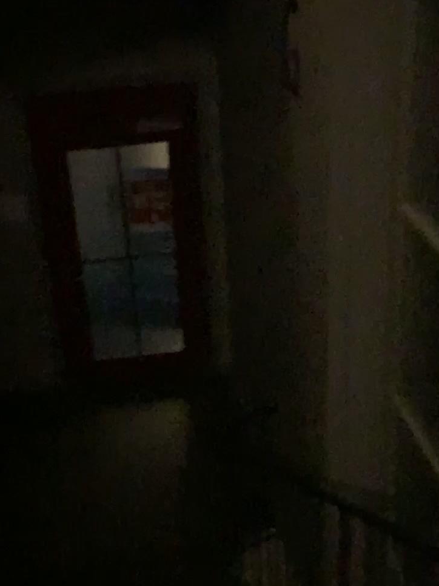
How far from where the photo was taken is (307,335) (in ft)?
15.2

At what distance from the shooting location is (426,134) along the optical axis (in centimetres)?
367

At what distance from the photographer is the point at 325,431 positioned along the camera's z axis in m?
4.63

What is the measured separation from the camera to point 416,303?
359cm

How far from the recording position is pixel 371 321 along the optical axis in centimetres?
401

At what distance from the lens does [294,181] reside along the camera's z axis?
14.5 ft

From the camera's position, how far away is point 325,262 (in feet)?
13.9

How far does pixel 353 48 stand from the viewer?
3.68 metres

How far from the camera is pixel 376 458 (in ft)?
14.1
